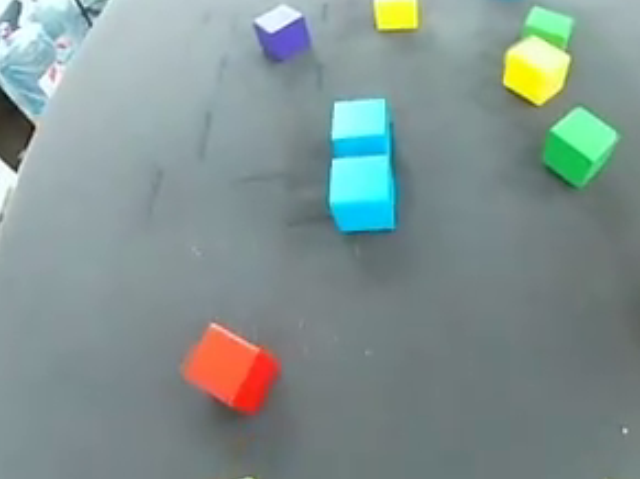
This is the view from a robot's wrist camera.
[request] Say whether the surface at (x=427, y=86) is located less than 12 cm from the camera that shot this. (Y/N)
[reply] N
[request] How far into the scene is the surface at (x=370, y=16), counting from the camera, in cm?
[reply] 35.7 cm
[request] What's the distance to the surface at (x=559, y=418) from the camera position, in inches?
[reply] 7.3 in
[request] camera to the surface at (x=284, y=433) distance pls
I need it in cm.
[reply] 21.4 cm
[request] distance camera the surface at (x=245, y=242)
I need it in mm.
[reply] 272 mm
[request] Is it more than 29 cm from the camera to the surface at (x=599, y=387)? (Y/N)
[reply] N
